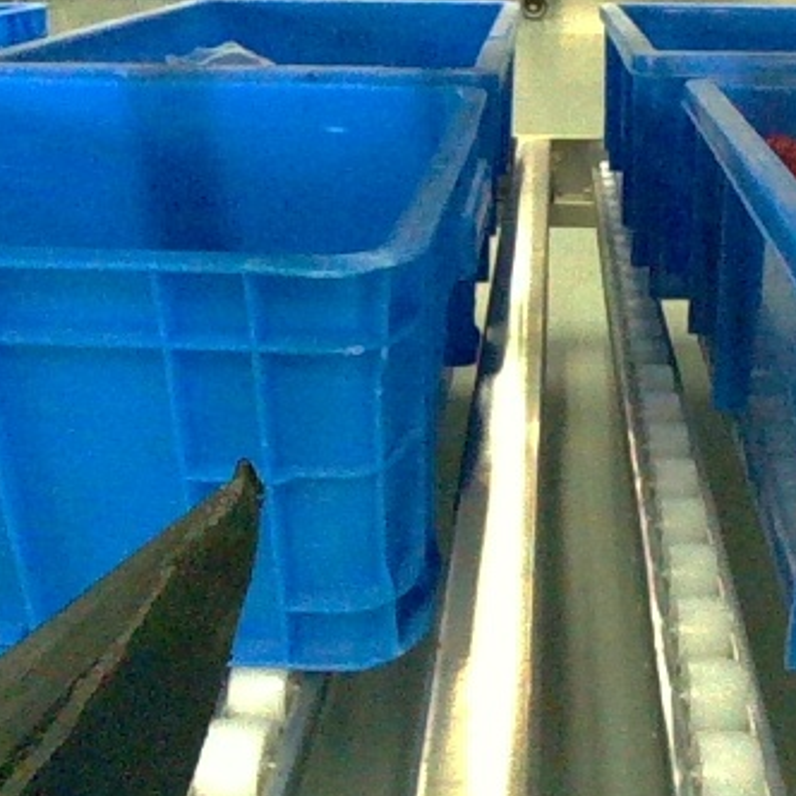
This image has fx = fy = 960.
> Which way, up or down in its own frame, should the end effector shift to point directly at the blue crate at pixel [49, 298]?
down
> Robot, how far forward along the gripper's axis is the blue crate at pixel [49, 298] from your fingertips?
6.8 in
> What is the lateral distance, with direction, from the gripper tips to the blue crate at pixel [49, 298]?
6.2 in to the left
